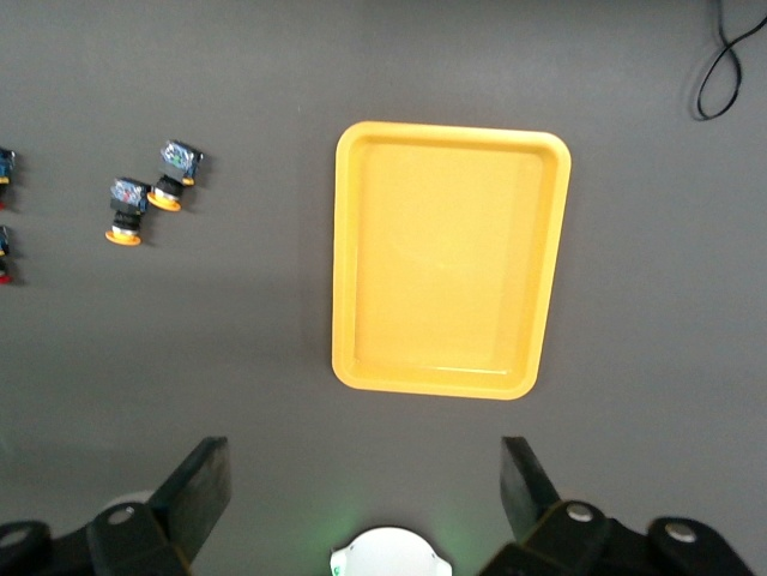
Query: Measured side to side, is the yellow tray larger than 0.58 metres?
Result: No
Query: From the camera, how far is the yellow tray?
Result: About 0.565 metres
